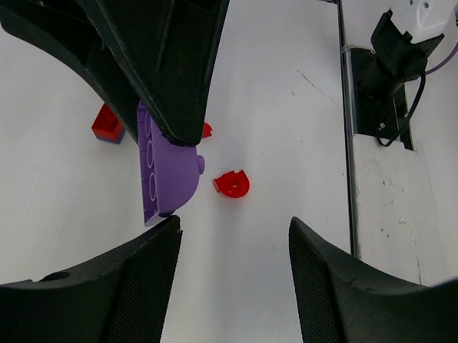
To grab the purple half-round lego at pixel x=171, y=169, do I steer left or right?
left
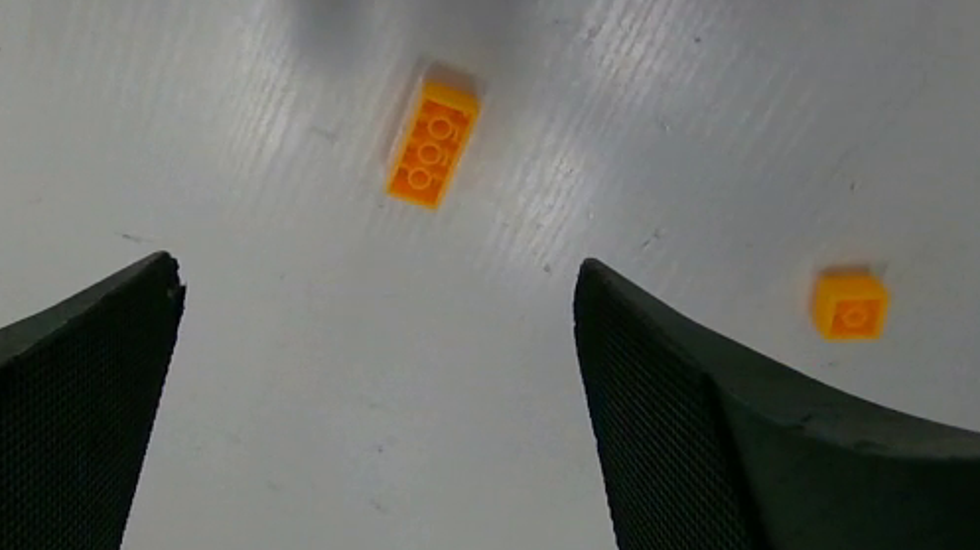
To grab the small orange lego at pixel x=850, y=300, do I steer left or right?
right
